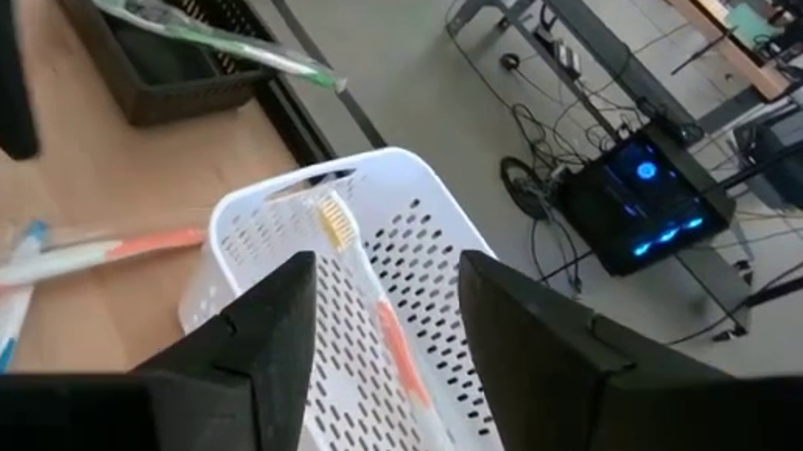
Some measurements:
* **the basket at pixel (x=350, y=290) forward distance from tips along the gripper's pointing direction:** 14.8 centimeters.
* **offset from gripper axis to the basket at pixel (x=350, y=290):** 0.4 centimeters to the left, then 9.9 centimeters down.
